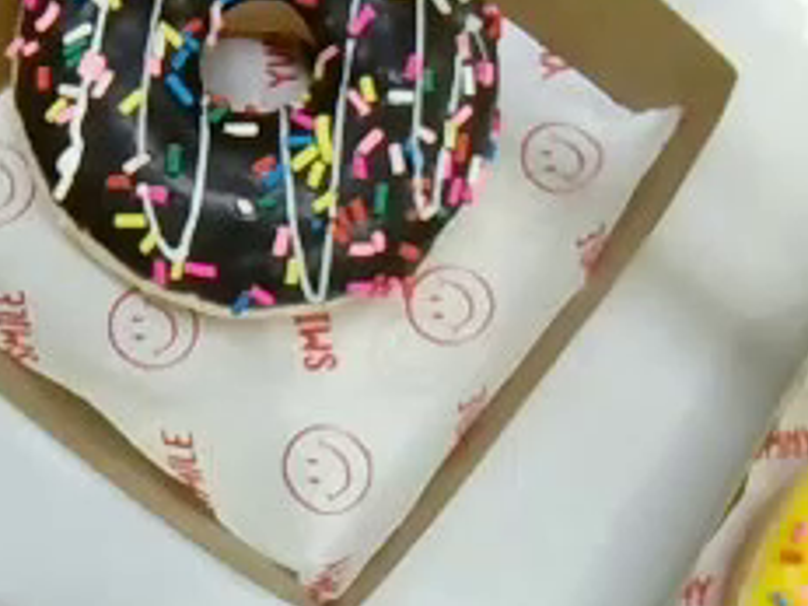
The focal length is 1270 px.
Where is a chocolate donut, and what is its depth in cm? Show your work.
Pixel: (313, 201)
Edge pixels: (12, 82), (494, 82)
Span in pixels = 494 − 12 = 482 px
Real span ≈ 9.0 cm
Depth = focal length × real span ÷ span in pixels = 1270 × 9.0 ÷ 482 = 23.7 cm
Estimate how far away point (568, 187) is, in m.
0.261
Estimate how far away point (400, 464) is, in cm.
24.7
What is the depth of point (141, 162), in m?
0.217
